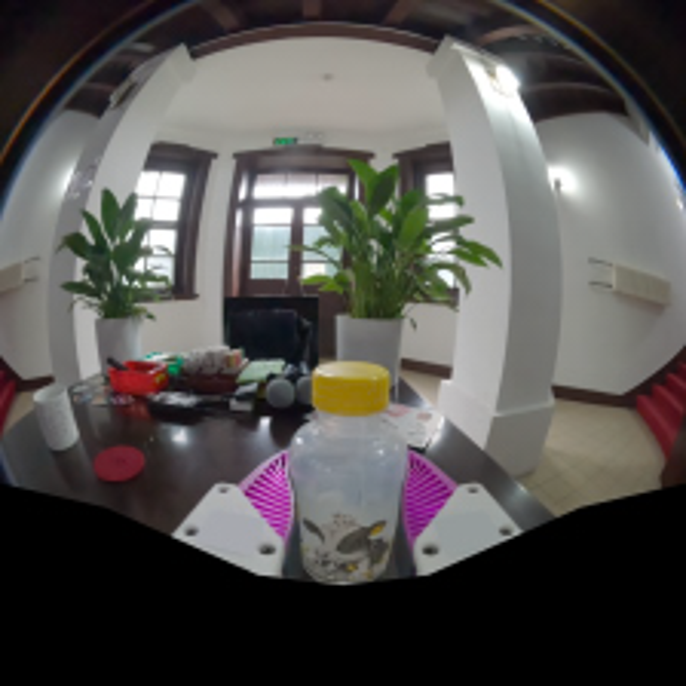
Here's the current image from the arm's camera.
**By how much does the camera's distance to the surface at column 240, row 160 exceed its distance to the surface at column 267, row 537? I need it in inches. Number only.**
109.1

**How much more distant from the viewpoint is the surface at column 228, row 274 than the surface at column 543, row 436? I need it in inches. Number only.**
81.1

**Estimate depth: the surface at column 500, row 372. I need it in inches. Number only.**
40.4

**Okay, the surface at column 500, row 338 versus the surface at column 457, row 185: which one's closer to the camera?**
surface at column 500, row 338

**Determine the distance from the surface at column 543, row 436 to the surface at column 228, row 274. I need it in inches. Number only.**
142.4

